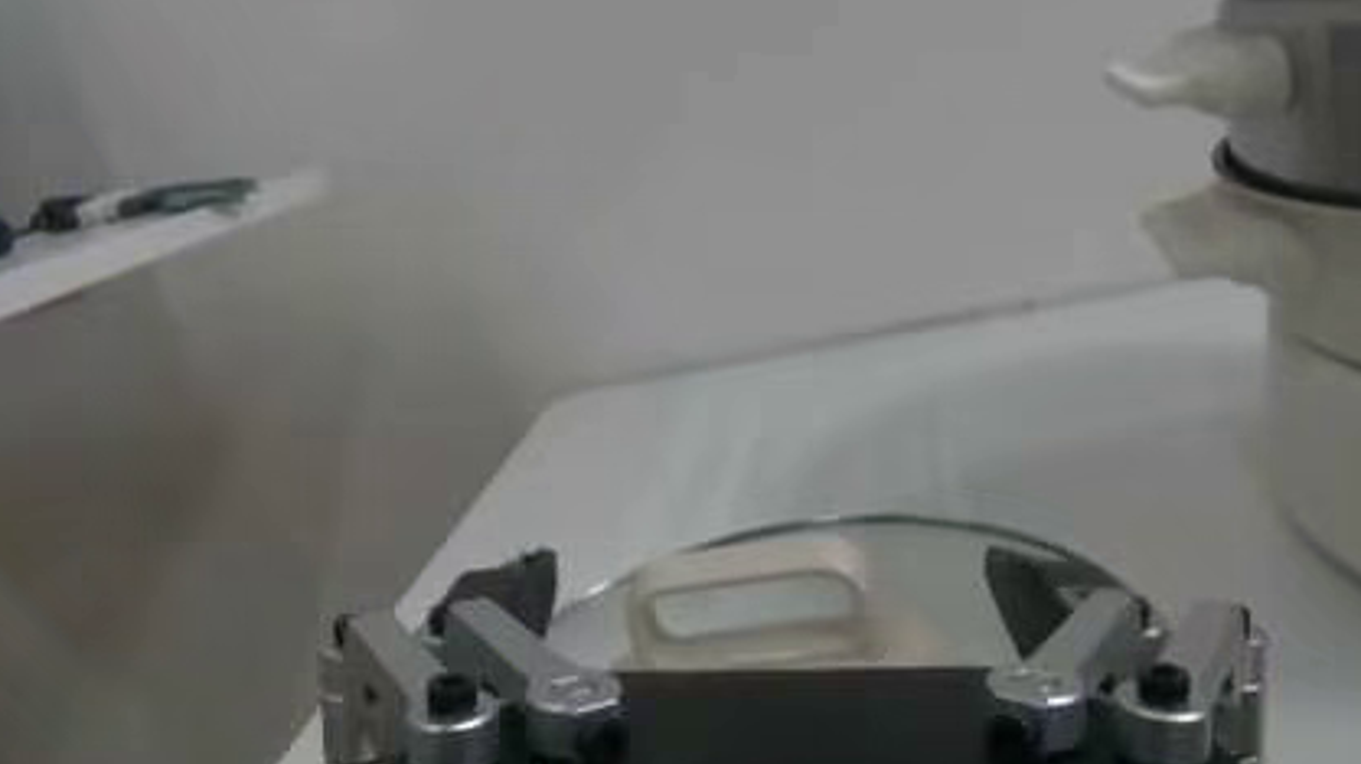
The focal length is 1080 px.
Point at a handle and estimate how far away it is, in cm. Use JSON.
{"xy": [1219, 70], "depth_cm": 34.8}
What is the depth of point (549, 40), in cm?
75.6
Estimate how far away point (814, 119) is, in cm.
74.6
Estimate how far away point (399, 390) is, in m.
0.852
